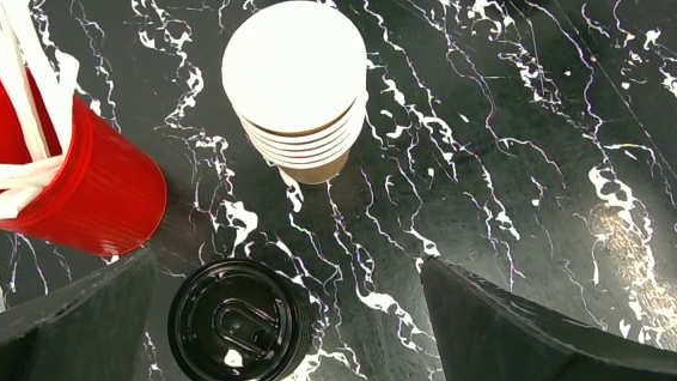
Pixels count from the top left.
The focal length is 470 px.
**Question:** How far forward must the end effector still travel before its fingertips come level with the round black lid? Tell me briefly. Don't guess: give absent if it isn't shown.
**Answer:** Around 2.6 inches forward.

**Question:** How far must the end effector move forward until its tips are level with the red cup? Tell me briefly. Don't guess: give absent if it isn't shown.
**Answer:** Roughly 5.2 inches.

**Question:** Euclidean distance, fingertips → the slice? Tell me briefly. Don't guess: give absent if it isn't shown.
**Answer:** absent

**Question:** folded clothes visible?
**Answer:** No.

